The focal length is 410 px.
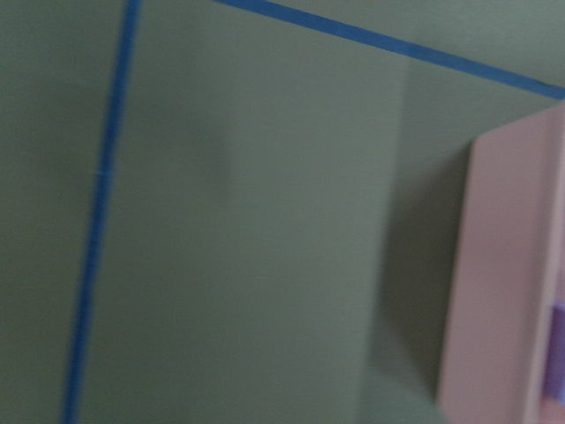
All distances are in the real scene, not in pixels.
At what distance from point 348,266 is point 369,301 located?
0.032 m

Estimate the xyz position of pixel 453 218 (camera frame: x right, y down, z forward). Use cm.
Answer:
(13.1, 0.4, 31.4)

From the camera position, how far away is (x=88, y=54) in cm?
27.8

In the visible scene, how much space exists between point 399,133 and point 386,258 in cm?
9.4

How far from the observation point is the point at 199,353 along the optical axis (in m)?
0.304

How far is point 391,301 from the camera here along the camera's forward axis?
1.032ft

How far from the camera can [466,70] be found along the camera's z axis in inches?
12.03

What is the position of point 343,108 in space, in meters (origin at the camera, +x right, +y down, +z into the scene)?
(0.045, -0.077, 0.299)

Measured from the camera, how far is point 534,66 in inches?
12.27

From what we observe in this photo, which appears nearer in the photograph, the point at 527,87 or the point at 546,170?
the point at 546,170

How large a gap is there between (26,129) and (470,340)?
0.339 metres

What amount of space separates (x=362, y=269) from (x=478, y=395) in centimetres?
11.1

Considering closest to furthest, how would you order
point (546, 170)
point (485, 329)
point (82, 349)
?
point (546, 170) → point (485, 329) → point (82, 349)

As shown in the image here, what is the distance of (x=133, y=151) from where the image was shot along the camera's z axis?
0.939 ft

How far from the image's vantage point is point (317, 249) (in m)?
0.306

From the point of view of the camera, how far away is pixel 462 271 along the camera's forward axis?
0.305m

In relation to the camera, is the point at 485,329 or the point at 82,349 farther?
the point at 82,349

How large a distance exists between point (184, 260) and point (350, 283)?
0.125 m

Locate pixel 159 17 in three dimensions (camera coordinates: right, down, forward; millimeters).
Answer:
(-84, -135, 280)

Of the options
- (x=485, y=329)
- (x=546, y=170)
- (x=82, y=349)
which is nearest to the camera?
(x=546, y=170)

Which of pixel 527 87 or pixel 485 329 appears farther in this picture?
pixel 527 87

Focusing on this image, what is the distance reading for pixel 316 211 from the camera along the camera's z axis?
304mm

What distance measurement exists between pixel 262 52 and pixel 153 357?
0.234 metres
